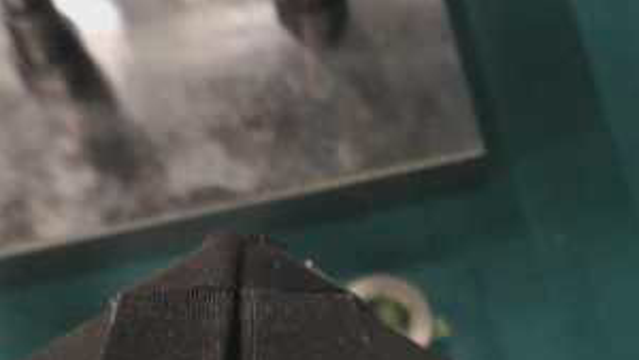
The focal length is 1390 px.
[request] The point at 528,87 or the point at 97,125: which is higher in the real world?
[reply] The point at 97,125
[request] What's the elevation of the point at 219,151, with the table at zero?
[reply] 25 mm
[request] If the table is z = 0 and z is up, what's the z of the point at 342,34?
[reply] 25 mm
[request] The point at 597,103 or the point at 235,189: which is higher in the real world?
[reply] The point at 235,189
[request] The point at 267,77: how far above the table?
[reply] 25 mm
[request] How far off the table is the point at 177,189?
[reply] 25 mm
